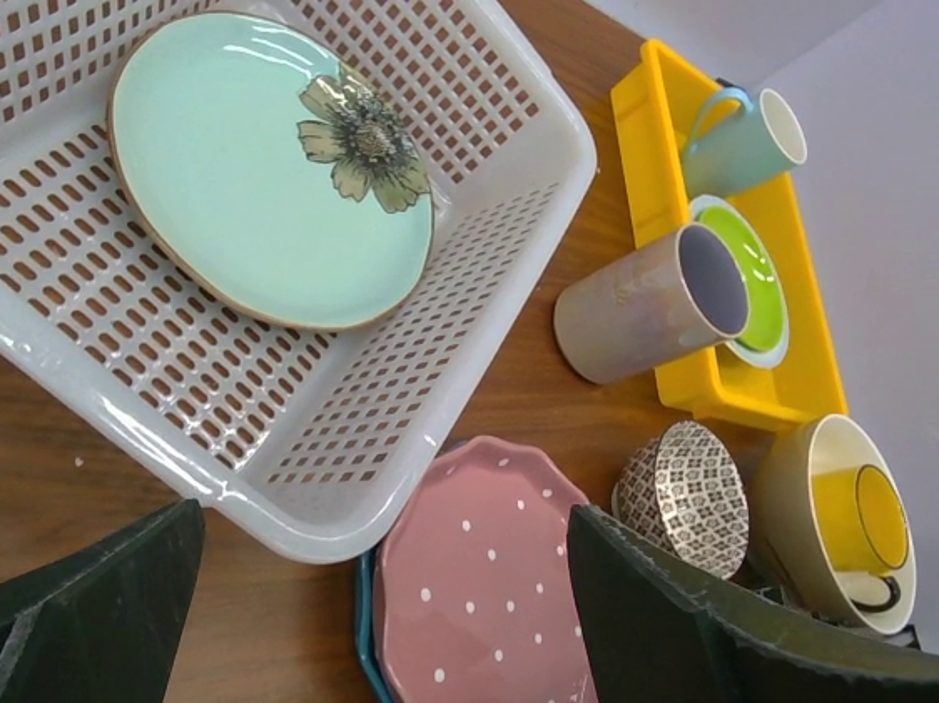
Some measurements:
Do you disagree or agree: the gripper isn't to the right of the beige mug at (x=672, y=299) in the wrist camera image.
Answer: agree
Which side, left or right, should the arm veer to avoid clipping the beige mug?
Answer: left
